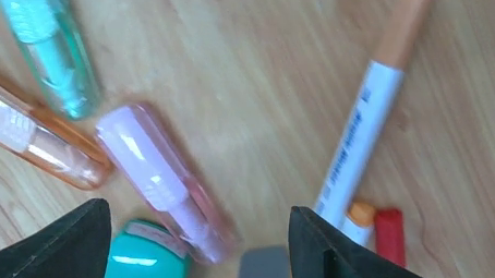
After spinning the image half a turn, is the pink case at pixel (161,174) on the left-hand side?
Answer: No.
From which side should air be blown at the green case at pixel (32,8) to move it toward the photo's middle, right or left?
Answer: Left.
